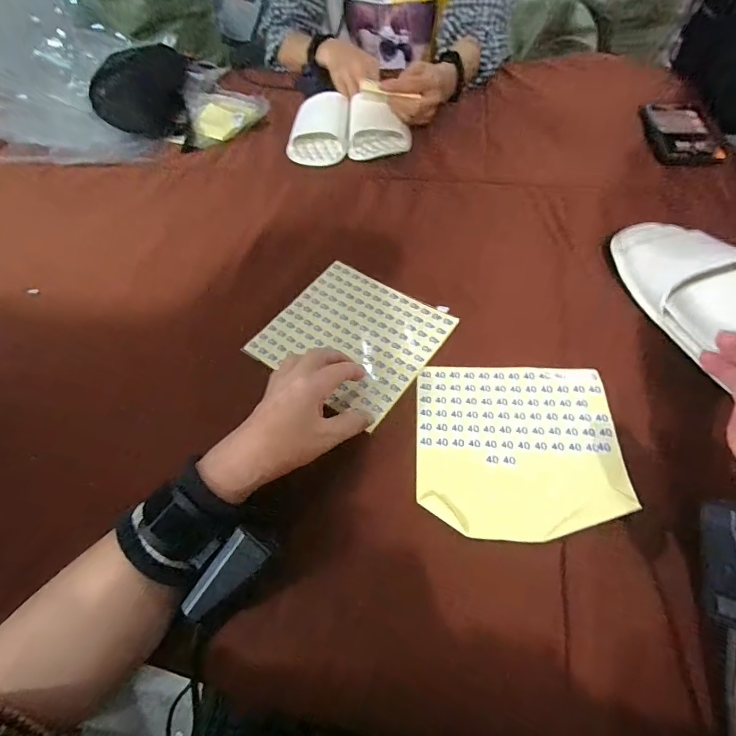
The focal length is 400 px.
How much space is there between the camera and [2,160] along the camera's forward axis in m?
0.643

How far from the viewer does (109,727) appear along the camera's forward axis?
0.234 metres

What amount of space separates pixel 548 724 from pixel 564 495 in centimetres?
14.5

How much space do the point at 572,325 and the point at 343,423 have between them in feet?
0.890

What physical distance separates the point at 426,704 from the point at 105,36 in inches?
48.17

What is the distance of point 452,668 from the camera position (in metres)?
0.272

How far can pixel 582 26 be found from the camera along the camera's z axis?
157.4 centimetres

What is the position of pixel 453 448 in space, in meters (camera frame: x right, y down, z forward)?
(0.075, 0.070, 0.344)

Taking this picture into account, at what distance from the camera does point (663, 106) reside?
2.033 feet

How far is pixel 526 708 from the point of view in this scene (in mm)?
256

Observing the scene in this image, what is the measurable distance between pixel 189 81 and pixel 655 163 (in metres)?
0.780

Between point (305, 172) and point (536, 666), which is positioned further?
point (305, 172)

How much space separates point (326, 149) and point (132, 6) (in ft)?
4.652

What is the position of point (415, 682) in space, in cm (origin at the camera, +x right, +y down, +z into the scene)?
(3.3, 21.5, 27.1)

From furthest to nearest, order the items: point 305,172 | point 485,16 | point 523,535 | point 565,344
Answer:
point 485,16, point 305,172, point 565,344, point 523,535

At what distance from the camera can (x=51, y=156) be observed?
0.630m

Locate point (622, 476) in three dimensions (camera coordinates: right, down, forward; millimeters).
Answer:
(204, 87, 316)

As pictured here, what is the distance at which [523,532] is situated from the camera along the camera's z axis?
30.1cm

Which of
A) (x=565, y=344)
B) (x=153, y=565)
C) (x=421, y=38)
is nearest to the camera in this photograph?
(x=153, y=565)

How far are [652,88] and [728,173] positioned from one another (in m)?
0.256

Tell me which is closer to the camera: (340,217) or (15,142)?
(340,217)

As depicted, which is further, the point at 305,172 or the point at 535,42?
the point at 535,42

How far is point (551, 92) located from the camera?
27.49 inches
